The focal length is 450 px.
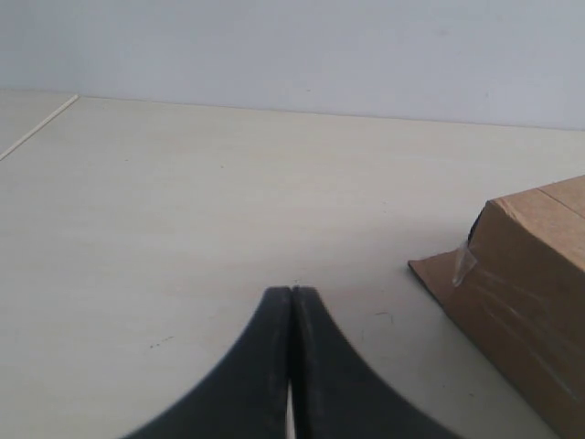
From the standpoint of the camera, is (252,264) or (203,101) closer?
(252,264)

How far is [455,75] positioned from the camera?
62.4 cm

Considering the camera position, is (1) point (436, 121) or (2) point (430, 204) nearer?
(2) point (430, 204)

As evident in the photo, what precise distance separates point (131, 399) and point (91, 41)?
499mm

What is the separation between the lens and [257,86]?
2.106 ft

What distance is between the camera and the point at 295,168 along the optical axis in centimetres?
52.2

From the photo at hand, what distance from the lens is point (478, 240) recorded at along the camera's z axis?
0.301 meters

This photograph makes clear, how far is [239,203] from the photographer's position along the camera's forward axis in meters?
0.458

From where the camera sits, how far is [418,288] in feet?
1.212

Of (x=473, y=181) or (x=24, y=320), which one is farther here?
(x=473, y=181)

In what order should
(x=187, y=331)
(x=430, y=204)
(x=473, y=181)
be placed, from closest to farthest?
1. (x=187, y=331)
2. (x=430, y=204)
3. (x=473, y=181)

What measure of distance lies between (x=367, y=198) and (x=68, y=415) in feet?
1.070

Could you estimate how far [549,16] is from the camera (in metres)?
0.573

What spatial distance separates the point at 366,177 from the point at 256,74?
0.766 ft

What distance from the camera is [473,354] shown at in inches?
12.52

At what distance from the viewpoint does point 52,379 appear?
289 millimetres

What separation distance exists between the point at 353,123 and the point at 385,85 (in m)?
0.069

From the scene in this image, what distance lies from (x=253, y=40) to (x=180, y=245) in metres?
0.326

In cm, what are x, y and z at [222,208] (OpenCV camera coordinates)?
(-6.8, 1.0, 44.9)

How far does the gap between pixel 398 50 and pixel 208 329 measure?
0.452m

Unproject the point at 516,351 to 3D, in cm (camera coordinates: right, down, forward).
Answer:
(14.3, 9.7, 28.8)

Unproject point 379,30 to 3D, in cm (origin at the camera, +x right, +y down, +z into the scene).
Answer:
(11.6, -21.9, 58.9)

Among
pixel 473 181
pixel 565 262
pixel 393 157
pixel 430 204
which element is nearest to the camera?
pixel 565 262
